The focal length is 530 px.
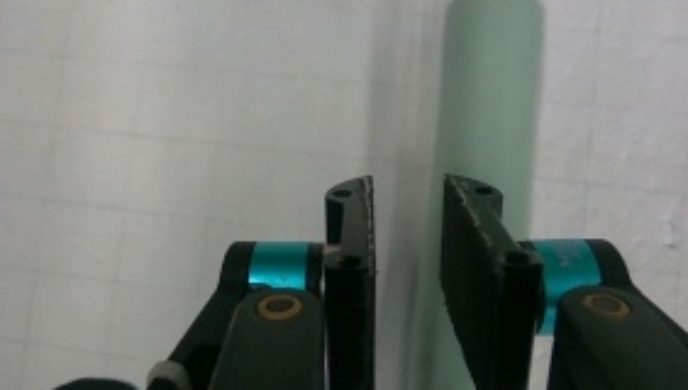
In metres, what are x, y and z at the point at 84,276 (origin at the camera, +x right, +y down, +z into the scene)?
(-0.070, 0.022, 0.144)

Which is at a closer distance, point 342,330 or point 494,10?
point 342,330

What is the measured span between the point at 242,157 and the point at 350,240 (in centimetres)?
7.4

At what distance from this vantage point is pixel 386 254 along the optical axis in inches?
5.33

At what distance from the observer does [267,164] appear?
0.141m

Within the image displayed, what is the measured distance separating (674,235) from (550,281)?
0.256 feet

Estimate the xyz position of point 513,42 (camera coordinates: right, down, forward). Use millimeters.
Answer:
(41, -37, 129)

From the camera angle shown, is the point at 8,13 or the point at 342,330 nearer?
the point at 342,330

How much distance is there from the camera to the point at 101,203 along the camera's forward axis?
0.475 ft

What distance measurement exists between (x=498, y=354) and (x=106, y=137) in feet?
0.394

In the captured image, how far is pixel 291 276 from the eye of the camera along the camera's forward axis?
0.073 metres

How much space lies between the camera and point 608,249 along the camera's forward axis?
73 millimetres

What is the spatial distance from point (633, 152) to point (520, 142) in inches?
1.28

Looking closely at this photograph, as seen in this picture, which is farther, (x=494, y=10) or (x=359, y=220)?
(x=494, y=10)

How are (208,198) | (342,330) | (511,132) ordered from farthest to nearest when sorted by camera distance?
(208,198) → (511,132) → (342,330)

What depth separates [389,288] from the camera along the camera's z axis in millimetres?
135

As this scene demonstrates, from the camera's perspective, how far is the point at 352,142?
0.139m

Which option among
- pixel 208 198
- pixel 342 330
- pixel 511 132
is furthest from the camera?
pixel 208 198

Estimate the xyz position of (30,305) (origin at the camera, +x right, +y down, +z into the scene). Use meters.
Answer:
(-0.085, 0.030, 0.145)

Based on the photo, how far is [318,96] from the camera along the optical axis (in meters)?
0.141

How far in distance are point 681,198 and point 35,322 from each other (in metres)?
0.172

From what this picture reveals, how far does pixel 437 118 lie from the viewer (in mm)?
136

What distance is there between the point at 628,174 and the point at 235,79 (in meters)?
0.104
